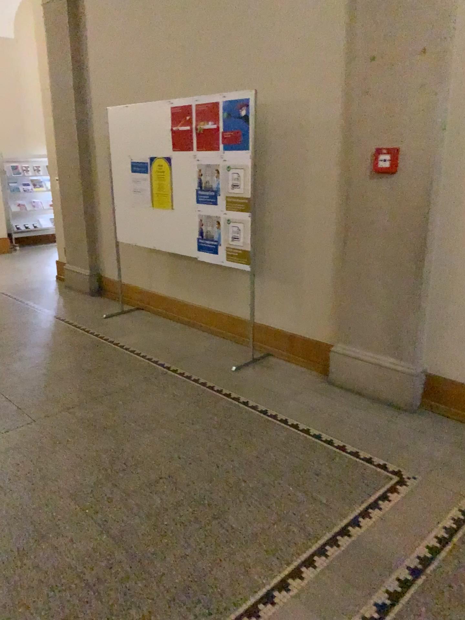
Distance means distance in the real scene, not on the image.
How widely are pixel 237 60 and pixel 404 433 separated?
2.84 m

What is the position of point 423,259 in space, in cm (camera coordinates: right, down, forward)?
(113, -26, 303)

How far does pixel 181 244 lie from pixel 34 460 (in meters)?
2.11

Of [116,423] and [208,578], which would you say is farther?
[116,423]

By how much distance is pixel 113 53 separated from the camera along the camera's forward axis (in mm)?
4930

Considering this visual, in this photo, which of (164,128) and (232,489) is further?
(164,128)

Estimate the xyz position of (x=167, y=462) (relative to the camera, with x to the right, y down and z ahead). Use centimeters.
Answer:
(-33, 82, 263)

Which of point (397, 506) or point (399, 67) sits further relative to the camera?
point (399, 67)

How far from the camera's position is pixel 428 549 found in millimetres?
2047

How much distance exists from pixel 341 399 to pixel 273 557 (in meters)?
1.46

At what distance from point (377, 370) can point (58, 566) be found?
2.13 m

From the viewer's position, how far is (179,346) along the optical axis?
13.9ft

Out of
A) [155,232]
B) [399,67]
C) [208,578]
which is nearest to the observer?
[208,578]

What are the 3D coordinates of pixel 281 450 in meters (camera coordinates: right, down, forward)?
(0.26, 0.79, 2.75)

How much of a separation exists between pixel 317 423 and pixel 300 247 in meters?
1.32

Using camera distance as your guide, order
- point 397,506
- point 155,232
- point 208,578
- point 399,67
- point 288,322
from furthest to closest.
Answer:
1. point 155,232
2. point 288,322
3. point 399,67
4. point 397,506
5. point 208,578

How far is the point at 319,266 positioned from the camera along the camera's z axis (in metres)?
3.61

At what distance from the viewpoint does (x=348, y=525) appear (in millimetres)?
2178

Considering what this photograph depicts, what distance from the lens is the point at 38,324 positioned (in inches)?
188

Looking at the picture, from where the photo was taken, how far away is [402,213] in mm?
2986

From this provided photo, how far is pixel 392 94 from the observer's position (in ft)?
9.45

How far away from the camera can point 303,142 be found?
3.52 m

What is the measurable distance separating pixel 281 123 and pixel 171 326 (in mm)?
2051
